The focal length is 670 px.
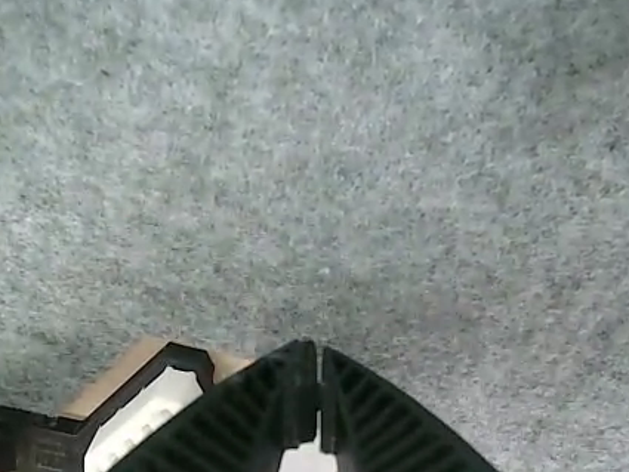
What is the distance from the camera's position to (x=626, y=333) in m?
0.20

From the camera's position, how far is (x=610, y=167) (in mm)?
172

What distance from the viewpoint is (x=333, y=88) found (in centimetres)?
17.1

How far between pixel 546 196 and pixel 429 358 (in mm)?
68

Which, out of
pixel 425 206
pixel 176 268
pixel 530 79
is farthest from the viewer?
pixel 176 268

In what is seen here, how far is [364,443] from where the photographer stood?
0.340ft

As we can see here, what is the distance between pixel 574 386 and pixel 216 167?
13.5 centimetres

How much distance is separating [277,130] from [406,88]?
36 mm

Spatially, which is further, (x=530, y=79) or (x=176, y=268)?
(x=176, y=268)

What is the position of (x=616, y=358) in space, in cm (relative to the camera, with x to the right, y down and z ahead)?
(9.6, 3.9, 20.6)

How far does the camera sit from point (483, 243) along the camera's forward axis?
0.622 ft

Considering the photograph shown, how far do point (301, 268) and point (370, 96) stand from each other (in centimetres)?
5.9

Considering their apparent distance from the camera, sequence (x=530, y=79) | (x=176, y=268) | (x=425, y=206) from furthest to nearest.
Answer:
(x=176, y=268), (x=425, y=206), (x=530, y=79)

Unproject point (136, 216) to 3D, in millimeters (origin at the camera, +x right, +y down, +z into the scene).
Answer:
(-52, -6, 201)

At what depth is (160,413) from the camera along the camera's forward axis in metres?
0.22

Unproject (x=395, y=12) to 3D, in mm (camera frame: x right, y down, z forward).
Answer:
(19, -53, 159)

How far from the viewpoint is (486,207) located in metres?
0.18

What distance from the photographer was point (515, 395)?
22.0 cm

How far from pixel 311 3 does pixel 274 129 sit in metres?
0.03

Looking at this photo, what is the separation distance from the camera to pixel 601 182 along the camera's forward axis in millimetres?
175

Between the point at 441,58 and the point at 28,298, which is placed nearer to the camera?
the point at 441,58

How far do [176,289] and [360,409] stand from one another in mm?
115

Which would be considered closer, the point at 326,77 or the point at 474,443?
the point at 326,77
